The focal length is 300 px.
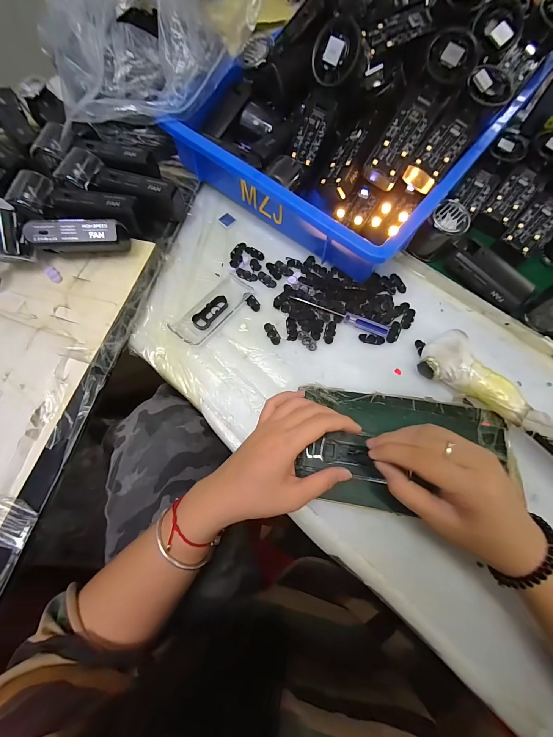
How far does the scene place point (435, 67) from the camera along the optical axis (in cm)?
33.8

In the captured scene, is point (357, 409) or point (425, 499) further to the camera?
point (357, 409)

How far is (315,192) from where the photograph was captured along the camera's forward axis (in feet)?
1.308

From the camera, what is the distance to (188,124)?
39.0 cm

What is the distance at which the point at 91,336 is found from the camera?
34.9cm

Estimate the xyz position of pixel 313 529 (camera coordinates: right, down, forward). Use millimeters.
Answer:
(35, 152, 280)

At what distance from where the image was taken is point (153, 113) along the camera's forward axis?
0.379m

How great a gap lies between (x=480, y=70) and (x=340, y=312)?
319mm

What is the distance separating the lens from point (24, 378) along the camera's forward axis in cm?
32.3

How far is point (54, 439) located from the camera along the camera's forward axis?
0.994ft

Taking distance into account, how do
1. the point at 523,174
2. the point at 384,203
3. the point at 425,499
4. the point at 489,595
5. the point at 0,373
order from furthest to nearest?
the point at 523,174, the point at 384,203, the point at 0,373, the point at 489,595, the point at 425,499

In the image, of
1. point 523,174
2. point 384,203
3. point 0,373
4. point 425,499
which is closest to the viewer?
point 425,499

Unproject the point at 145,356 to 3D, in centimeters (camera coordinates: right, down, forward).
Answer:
(-15.3, -1.4, 34.7)

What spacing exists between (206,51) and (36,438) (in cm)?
48.5

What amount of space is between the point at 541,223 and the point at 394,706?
1.829 feet

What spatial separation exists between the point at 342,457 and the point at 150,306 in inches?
11.24

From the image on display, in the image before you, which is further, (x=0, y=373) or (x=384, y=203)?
(x=384, y=203)

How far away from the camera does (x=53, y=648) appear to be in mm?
231

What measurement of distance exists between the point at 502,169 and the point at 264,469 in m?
0.529

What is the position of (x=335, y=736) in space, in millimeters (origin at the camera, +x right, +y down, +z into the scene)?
(39, 241, 194)

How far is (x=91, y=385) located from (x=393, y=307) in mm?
362

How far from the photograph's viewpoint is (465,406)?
30.2 centimetres

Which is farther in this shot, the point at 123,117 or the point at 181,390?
the point at 123,117
